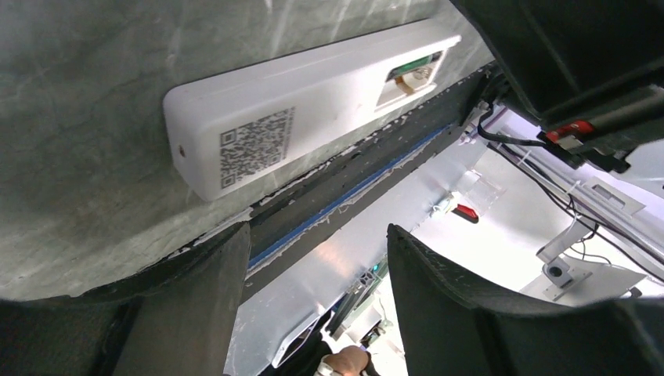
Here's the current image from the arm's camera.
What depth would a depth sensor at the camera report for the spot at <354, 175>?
Looking through the camera, the spot at <354, 175> is about 261 mm away.
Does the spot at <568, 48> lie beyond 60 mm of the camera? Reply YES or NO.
YES.
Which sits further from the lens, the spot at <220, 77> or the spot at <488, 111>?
Of the pair the spot at <488, 111> and the spot at <220, 77>, the one farther out is the spot at <488, 111>.
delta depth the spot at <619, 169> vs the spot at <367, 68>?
With the spot at <367, 68> set to zero depth, the spot at <619, 169> sits at 196 mm.
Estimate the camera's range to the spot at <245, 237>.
The camera is separated from the spot at <245, 237> by 142 mm.
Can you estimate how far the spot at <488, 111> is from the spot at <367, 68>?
A straight line from the spot at <367, 68> to the spot at <488, 111> would be 350 mm long.
